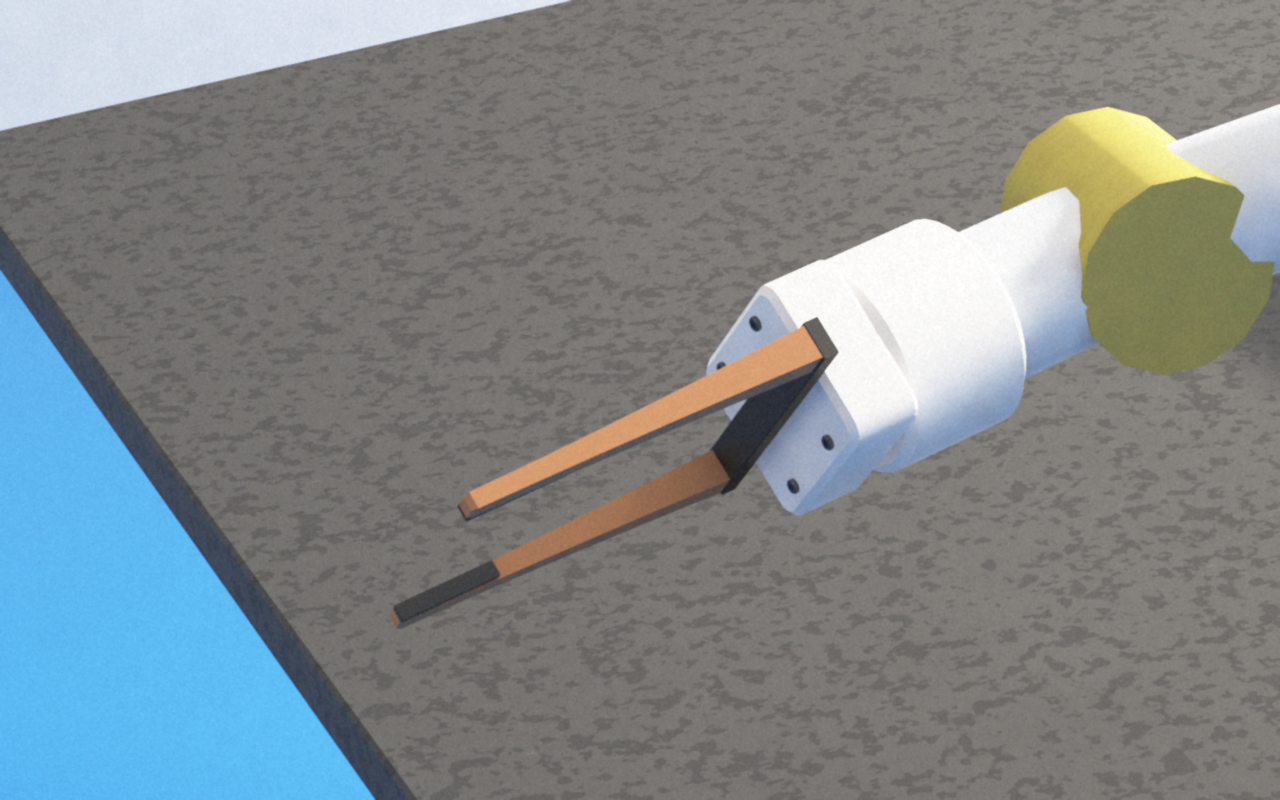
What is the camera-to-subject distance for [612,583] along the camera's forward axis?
1.75m

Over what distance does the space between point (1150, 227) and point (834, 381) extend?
123 millimetres

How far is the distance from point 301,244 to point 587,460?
0.80 m

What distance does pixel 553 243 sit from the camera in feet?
6.82

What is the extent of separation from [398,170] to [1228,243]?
80.6cm

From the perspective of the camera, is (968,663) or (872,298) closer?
(872,298)

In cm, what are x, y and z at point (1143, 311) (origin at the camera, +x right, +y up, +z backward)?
(15.9, 2.8, -144.2)

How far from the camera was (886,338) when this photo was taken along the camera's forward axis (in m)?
1.39

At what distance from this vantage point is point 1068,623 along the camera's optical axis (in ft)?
5.51

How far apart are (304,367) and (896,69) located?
402 millimetres

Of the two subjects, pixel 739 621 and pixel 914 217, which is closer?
pixel 739 621

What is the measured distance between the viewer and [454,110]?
2256mm

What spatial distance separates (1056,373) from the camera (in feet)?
6.18

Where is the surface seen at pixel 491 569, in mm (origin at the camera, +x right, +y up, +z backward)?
(-46, -52, -1404)

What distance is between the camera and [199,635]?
378.9 cm

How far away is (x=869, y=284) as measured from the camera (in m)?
1.40

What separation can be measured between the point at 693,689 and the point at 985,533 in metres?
0.15

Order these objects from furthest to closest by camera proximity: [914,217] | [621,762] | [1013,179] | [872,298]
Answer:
[914,217] → [621,762] → [1013,179] → [872,298]

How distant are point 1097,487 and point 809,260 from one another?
0.28 m

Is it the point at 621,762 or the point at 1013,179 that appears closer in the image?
the point at 1013,179

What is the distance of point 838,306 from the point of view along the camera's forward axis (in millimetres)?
1392

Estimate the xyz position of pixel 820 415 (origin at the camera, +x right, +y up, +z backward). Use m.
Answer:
(0.055, -0.005, -1.389)

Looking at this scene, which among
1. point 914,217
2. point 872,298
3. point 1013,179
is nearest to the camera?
point 872,298
